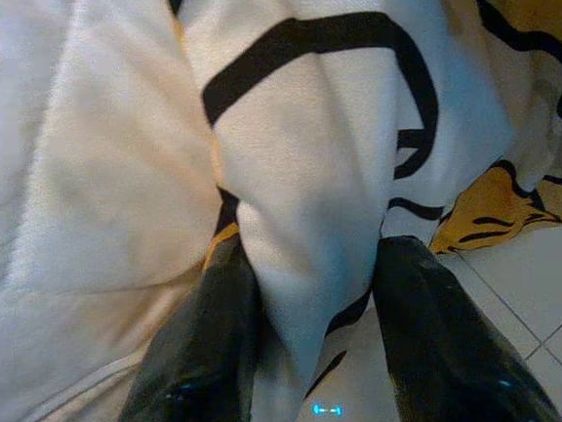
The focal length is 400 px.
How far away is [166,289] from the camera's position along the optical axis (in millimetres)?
101

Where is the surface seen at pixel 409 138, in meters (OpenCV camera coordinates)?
(0.032, -0.018, 0.100)

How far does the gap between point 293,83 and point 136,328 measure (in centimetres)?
7.2

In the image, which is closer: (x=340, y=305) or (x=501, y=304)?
(x=340, y=305)

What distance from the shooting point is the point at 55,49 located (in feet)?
0.278

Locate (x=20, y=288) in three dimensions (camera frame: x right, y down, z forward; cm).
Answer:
(-5.8, 1.7, 8.7)

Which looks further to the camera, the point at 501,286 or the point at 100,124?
the point at 501,286

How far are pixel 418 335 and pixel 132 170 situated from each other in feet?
0.232

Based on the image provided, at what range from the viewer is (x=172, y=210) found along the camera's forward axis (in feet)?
0.317

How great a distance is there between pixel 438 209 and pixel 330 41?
8.2cm

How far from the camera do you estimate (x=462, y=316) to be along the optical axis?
66 millimetres

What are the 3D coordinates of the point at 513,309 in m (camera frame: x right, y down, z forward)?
(0.388, 0.164, 0.649)

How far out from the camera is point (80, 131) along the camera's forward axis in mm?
88

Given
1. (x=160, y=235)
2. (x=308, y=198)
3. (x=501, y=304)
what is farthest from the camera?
(x=501, y=304)

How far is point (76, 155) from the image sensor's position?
0.089 metres

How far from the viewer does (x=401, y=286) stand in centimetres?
7.5

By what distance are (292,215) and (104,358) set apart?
64mm

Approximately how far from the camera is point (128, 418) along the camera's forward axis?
61 millimetres

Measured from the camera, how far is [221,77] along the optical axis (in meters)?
0.075

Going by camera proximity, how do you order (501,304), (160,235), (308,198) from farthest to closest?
1. (501,304)
2. (160,235)
3. (308,198)

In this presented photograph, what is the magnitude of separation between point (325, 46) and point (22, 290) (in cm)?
8.3

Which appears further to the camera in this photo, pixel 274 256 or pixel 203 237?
pixel 203 237

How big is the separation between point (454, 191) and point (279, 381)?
0.088 m
